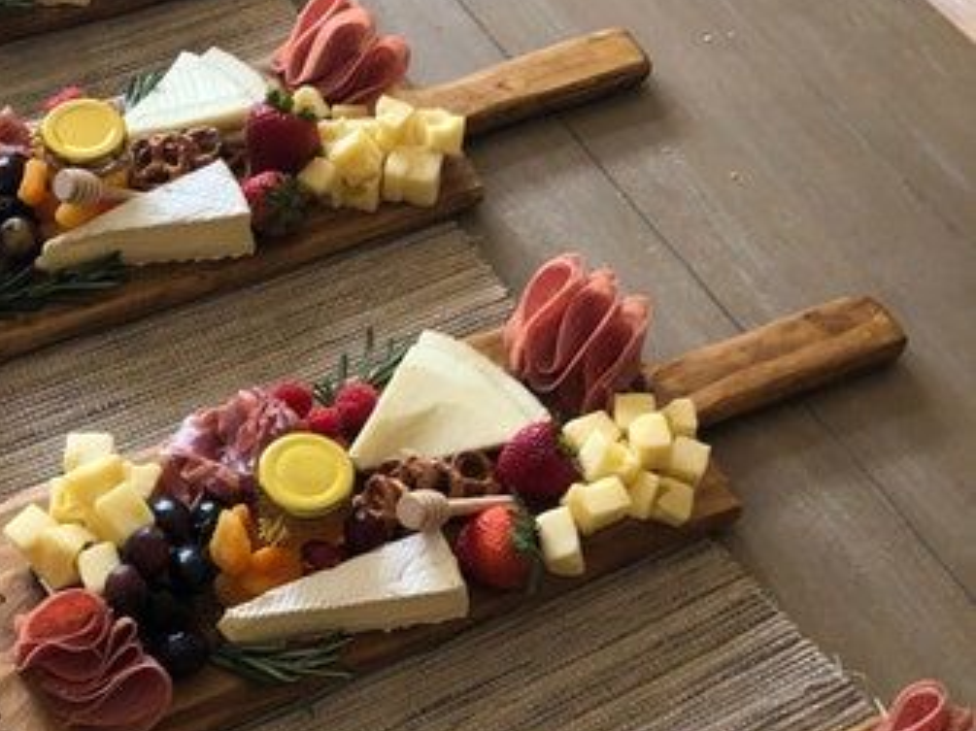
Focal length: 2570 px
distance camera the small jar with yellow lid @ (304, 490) 109.5 centimeters
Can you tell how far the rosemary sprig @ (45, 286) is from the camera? 119.6 centimeters
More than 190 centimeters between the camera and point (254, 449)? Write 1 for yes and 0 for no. 0
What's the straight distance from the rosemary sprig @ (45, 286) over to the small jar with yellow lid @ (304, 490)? 18.2 centimeters
